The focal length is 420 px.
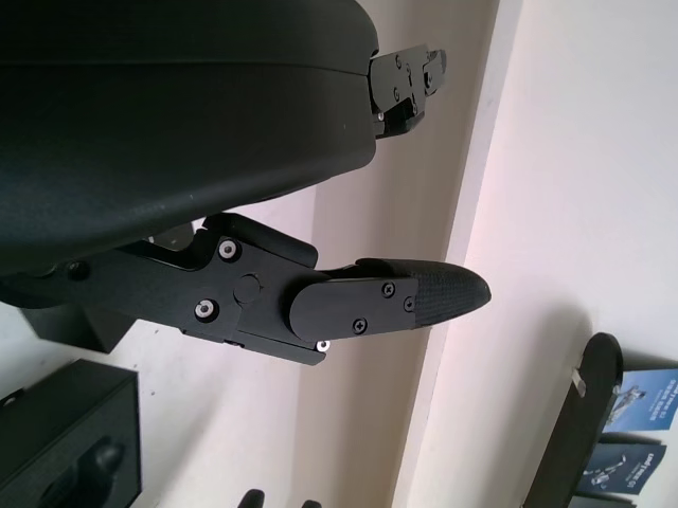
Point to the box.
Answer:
(65,446)

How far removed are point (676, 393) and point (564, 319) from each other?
0.188 feet

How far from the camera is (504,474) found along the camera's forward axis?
24.7 cm

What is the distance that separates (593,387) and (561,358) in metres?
0.02

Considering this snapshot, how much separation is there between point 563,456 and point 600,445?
0.067ft

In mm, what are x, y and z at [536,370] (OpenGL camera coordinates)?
(106, -65, -221)

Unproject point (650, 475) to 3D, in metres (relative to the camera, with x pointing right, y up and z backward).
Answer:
(0.160, -0.116, -0.212)

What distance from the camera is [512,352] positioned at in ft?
0.72

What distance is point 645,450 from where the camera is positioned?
20.6 centimetres

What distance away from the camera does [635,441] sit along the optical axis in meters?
0.21

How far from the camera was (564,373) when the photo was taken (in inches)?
8.63

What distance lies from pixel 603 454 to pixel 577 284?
0.09 metres

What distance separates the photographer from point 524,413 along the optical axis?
0.758ft

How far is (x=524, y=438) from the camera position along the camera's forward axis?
0.777ft

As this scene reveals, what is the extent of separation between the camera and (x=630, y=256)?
7.72 inches
